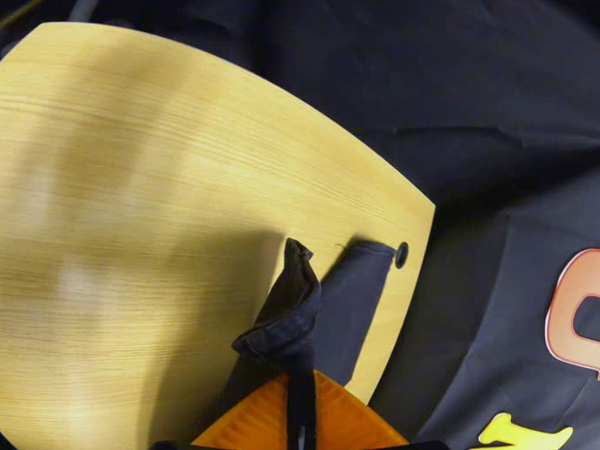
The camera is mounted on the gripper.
Query: Depth reading at the spot at pixel (418, 418)? Give it in cm. Number only.
Result: 53.4
Query: Depth reading at the spot at pixel (182, 226)? Give it in cm. Number only.
Result: 22.4
Query: Depth reading at the light yellow wood-grain table @ (114, 234)? Give it in cm. Number only.
Result: 18.2
Query: Depth reading at the spot at pixel (174, 396)? Give it in cm. Number only.
Result: 22.7
Query: Depth reading at the spot at pixel (272, 346)? Give it in cm. Number only.
Result: 13.8
Query: Depth reading at the spot at pixel (328, 209)? Give it in cm. Number only.
Result: 35.3
Query: the depth at the spot at pixel (371, 329)? Give it in cm. Number only.
Result: 51.8
Query: Please report the distance between the lens and the spot at pixel (236, 136). Give it in cm. Number only.
Result: 24.3
